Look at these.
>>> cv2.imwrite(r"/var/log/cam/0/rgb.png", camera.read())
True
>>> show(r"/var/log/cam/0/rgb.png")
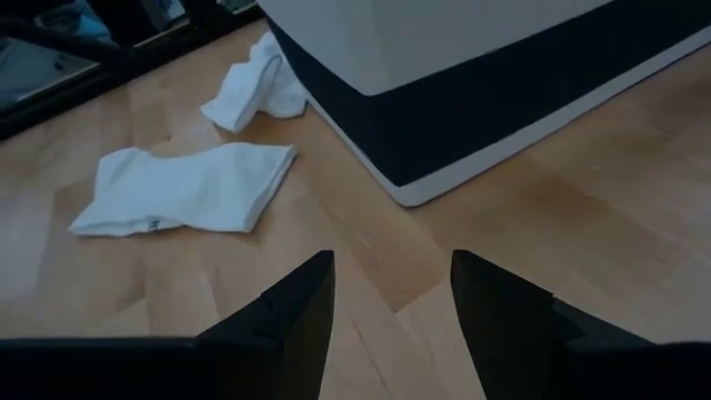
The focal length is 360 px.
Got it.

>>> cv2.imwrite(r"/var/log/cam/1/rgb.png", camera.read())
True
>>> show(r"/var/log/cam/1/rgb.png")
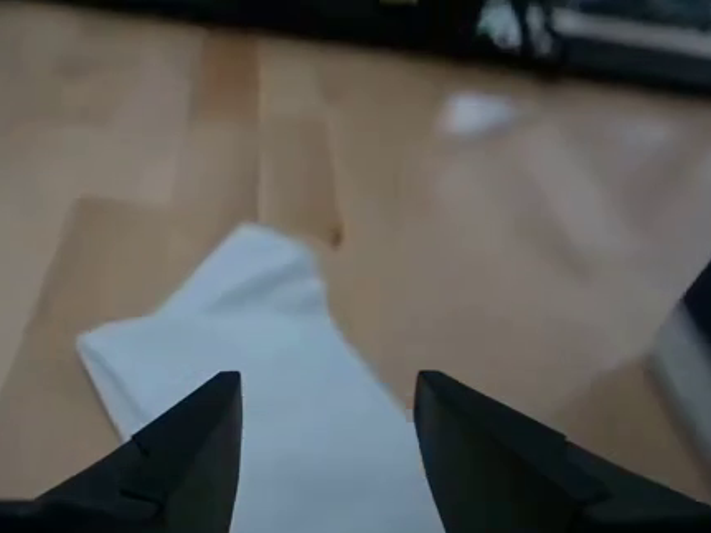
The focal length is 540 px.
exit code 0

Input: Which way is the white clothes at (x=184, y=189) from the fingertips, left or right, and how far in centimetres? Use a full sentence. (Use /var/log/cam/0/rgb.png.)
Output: With respect to the gripper tips, the lateral displacement of the white clothes at (x=184, y=189) is 15.8 centimeters left.
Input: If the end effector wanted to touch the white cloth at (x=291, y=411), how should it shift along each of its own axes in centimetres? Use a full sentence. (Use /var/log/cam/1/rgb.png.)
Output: To bring the fingertips to the white cloth at (x=291, y=411), the gripper must move 0.6 centimeters left, 5.3 centimeters down and 7.5 centimeters forward.
